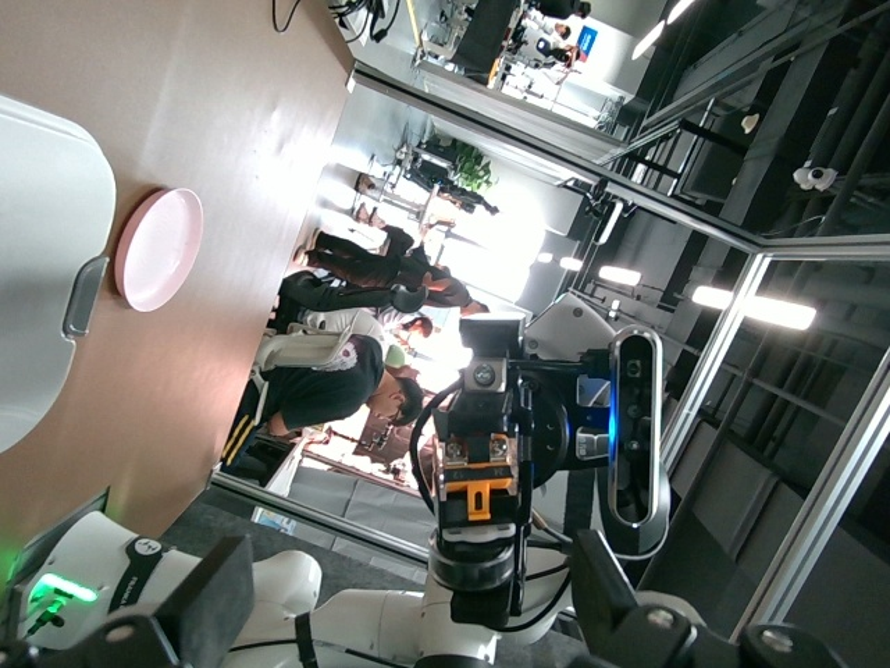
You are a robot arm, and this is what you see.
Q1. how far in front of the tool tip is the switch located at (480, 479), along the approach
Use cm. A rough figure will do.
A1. 16 cm

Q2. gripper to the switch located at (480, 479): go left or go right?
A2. Right

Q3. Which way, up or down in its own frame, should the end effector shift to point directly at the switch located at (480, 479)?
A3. Down

